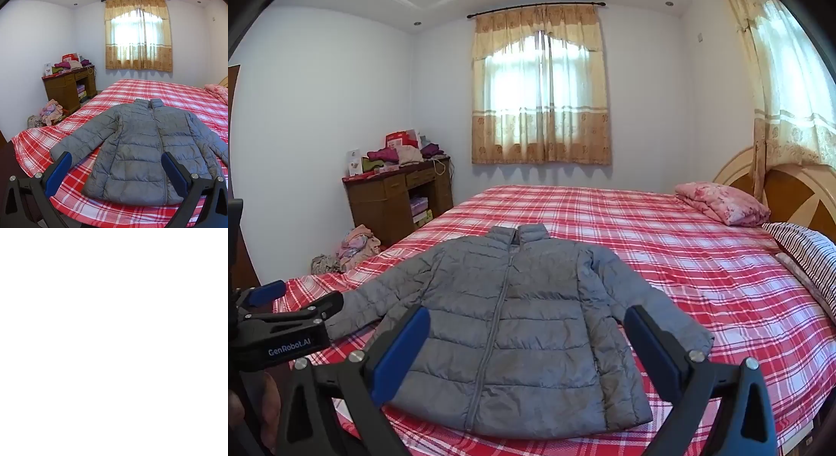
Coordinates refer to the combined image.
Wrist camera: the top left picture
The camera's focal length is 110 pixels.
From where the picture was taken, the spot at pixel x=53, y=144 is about 42.9 cm away.
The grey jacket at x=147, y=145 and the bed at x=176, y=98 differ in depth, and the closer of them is the grey jacket.
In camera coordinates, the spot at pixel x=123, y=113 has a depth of 57.0 cm.
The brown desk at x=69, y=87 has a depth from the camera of 174.2 cm.
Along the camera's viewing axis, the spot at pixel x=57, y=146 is 37.4 cm out.
